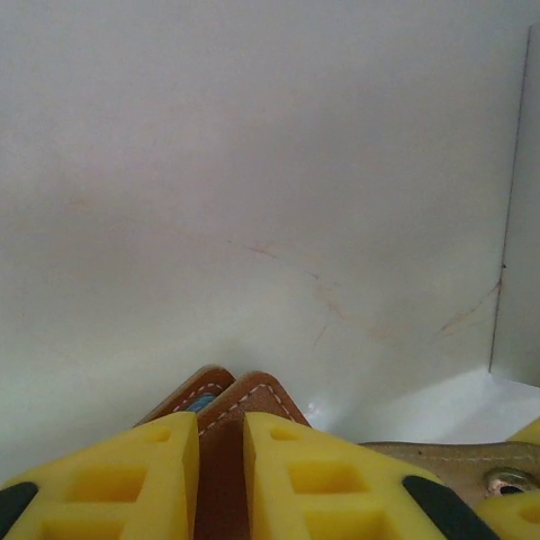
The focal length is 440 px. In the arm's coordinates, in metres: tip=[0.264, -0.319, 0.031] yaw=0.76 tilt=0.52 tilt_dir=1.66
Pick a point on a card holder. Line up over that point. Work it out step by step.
Card holder: pixel (241, 406)
Where the gripper would land: (219, 433)
Gap right in the picture ~ 0.005 m
Gap up in the picture ~ 0.005 m
Picture right, in the arm's axes = (cos(yaw), sin(yaw)) = (cos(0.76), sin(0.76)) = (0.725, 0.689)
Picture up, in the arm's axes = (-sin(yaw), cos(yaw)) = (-0.689, 0.725)
Move = gap right * picture right + gap up * picture up = 0.005 * (0.725, 0.689) + 0.005 * (-0.689, 0.725) = (0.000, 0.007) m
Goal = tip + move = (0.264, -0.319) + (0.000, 0.007) = (0.264, -0.312) m
Length of the move = sqrt(0.000**2 + 0.007**2) = 0.007 m
Lined up already (within 0.02 m)? 0.007 < 0.02, so yes
